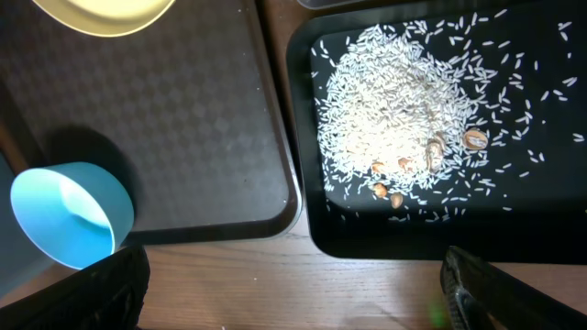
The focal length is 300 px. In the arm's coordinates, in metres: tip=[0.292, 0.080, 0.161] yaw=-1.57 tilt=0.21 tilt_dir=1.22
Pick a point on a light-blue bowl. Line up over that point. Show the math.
Light-blue bowl: at (71, 204)
Spot straight below the gripper: (331, 135)
Gap right in the picture ≈ -0.299 m
Gap up in the picture ≈ -0.101 m
Picture right, in the arm's axes = (cos(yaw), sin(yaw)) = (cos(-1.57), sin(-1.57)) = (0.001, -1.000)
Picture up, in the arm's axes = (-sin(yaw), cos(yaw)) = (1.000, 0.001)
Move = gap right × picture right + gap up × picture up = -0.299 × (0.001, -1.000) + (-0.101) × (1.000, 0.001) = (-0.101, 0.299) m
New position = tip + move = (0.292, 0.080) + (-0.101, 0.299) = (0.191, 0.379) m
Distance to move = √((-0.101)² + 0.299²) = 0.316 m
Already lined up (within 0.02 m)? 0.316 ≥ 0.02, so no
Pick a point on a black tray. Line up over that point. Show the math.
Black tray: at (533, 234)
Spot straight below the gripper: (331, 135)
Gap right in the picture ≈ 0.167 m
Gap up in the picture ≈ -0.071 m
Picture right, in the arm's axes = (cos(yaw), sin(yaw)) = (cos(-1.57), sin(-1.57)) = (0.001, -1.000)
Picture up, in the arm's axes = (-sin(yaw), cos(yaw)) = (1.000, 0.001)
Move = gap right × picture right + gap up × picture up = 0.167 × (0.001, -1.000) + (-0.071) × (1.000, 0.001) = (-0.071, -0.167) m
New position = tip + move = (0.292, 0.080) + (-0.071, -0.167) = (0.221, -0.087) m
Distance to move = √((-0.071)² + (-0.167)²) = 0.181 m
Already lined up (within 0.02 m)? 0.181 ≥ 0.02, so no
